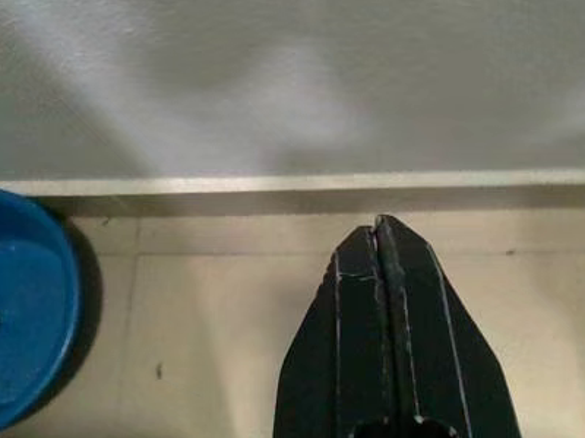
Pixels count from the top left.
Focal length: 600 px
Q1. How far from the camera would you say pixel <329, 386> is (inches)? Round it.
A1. 3 in

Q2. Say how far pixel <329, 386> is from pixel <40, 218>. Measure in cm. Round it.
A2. 68 cm

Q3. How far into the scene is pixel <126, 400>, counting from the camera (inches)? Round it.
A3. 29 in

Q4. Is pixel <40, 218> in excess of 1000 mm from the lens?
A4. no

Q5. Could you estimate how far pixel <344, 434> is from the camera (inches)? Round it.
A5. 3 in

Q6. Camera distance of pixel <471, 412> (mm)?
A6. 70 mm

